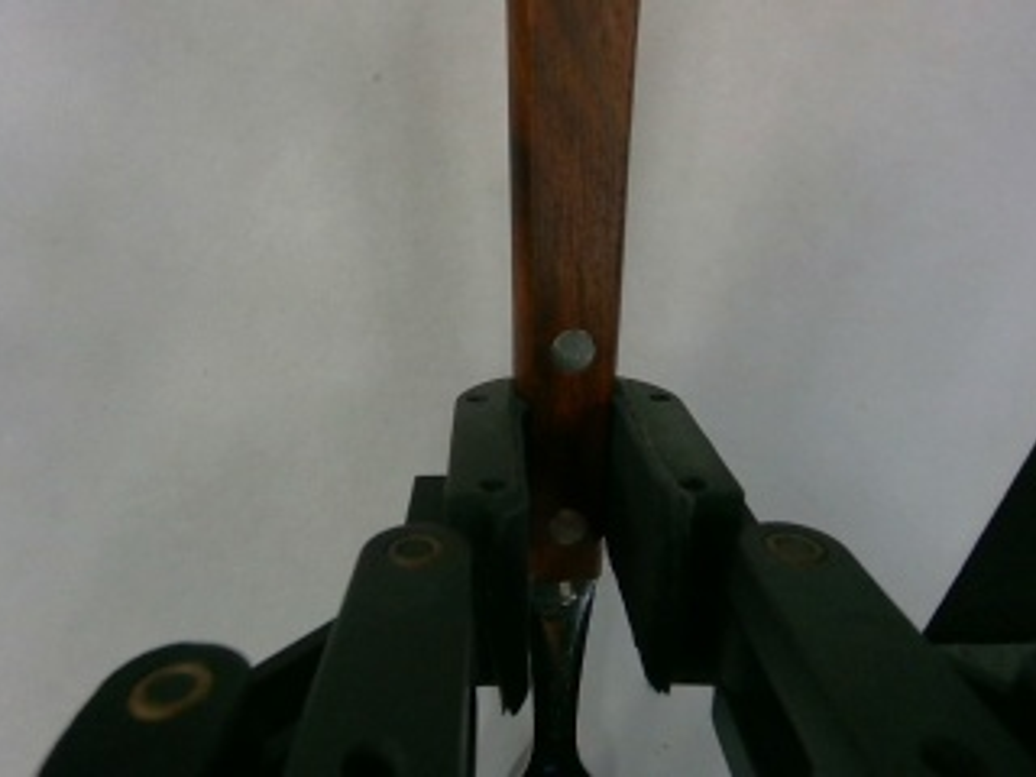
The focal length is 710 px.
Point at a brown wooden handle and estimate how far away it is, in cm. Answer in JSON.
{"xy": [574, 37], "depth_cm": 7.2}
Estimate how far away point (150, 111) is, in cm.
12.3
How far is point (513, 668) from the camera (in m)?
0.07
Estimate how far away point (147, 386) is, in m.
0.13
